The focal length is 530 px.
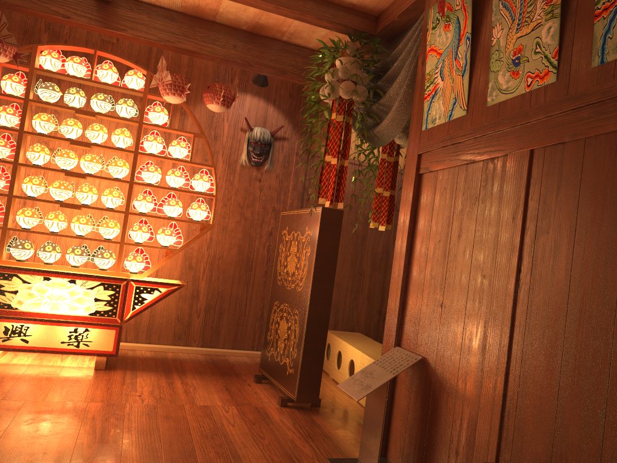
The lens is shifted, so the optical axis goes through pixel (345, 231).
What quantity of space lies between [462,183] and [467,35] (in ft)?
2.12

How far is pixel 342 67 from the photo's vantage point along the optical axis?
338cm

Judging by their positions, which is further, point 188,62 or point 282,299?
point 188,62

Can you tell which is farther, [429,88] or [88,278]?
[88,278]

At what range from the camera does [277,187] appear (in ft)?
16.0

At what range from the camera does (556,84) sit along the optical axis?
1.78 metres

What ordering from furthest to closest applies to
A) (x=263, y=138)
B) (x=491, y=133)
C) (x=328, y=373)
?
1. (x=263, y=138)
2. (x=328, y=373)
3. (x=491, y=133)

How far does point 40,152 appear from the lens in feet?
11.9

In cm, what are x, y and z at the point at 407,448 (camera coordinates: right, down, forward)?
(28, 97, 238)

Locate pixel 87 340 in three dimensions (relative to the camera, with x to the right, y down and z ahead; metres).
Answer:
(-1.75, 0.74, 3.61)

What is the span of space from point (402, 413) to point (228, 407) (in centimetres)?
117

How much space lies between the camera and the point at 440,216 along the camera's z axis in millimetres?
2399

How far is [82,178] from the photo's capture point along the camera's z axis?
3.72 m

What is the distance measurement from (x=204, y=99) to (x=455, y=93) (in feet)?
6.94

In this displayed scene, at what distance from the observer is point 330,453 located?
260cm

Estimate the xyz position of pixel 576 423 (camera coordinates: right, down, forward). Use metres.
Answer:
(0.66, 0.55, 1.54)

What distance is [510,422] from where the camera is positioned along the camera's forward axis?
5.87 ft

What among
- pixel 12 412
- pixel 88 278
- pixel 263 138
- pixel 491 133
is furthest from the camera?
pixel 263 138

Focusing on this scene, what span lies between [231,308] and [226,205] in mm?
911

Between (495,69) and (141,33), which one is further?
(141,33)

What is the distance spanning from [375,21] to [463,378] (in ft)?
7.82

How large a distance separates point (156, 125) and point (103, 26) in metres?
0.72

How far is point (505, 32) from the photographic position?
2057 mm
